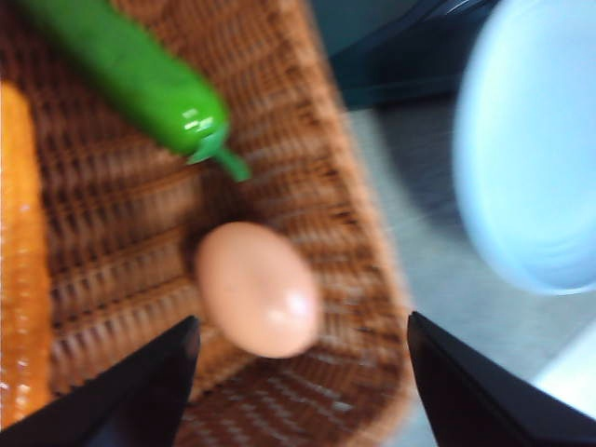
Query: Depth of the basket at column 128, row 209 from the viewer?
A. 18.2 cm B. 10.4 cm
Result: A
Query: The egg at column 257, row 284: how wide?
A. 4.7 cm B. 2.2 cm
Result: A
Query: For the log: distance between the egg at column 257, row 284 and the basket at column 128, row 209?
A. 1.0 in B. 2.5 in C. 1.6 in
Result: B
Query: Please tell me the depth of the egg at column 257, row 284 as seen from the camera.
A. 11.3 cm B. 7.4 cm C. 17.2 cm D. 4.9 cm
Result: C
